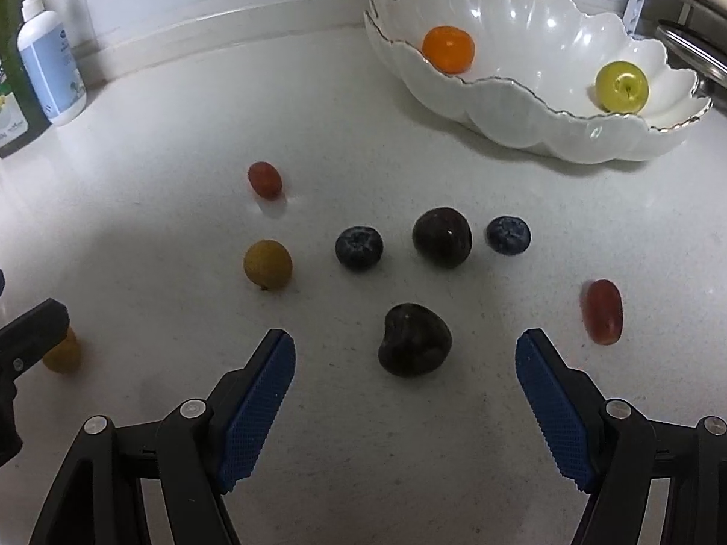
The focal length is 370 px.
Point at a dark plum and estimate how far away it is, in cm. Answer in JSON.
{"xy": [413, 339], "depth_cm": 13.1}
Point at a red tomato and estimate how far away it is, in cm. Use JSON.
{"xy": [265, 179], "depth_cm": 19.6}
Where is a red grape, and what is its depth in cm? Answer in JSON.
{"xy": [603, 312], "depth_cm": 15.0}
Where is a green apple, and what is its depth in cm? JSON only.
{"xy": [621, 86], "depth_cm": 24.6}
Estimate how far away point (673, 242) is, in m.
0.20
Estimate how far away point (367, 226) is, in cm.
19.3
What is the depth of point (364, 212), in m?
0.20
